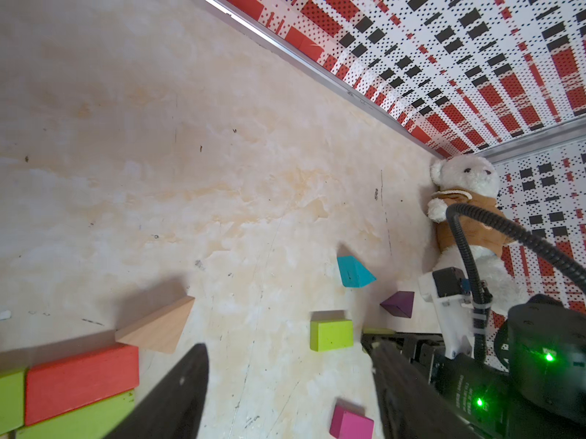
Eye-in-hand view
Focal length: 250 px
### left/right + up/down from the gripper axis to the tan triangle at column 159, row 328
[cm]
left 9.8 cm, down 6.5 cm

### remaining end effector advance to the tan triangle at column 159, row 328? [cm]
6.7 cm

